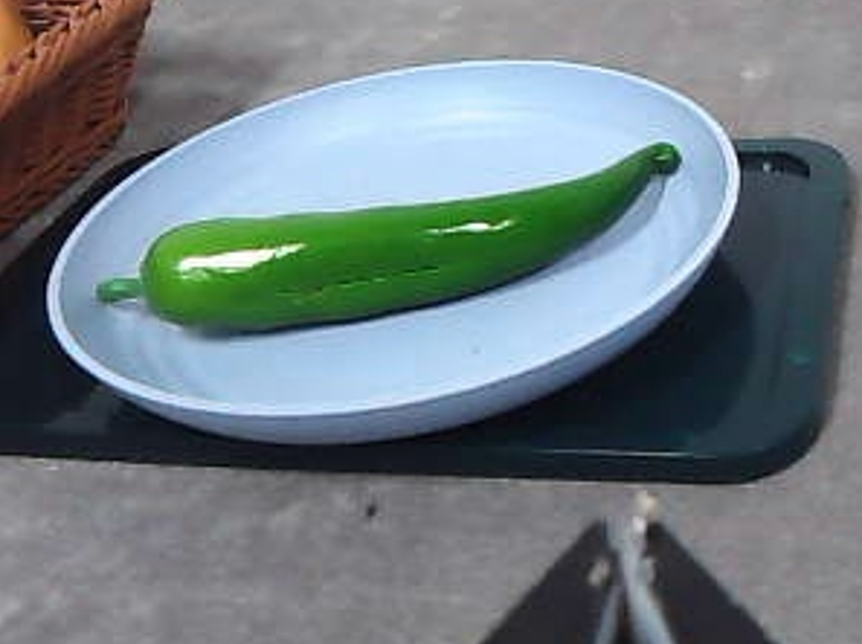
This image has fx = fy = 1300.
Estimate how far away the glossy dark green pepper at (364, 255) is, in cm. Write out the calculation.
Real size ~ 15.2 cm
Edges: (101, 300), (622, 212)
Apparent size = sqrt((622 - 101)**2 + (300 - 212)**2) = 528 px
Distance = focal length * real size / apparent size = 1300 * 15.2 / 528 = 37.4 cm
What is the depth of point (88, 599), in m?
0.31
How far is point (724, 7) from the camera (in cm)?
55.0
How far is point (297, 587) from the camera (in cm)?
30.3
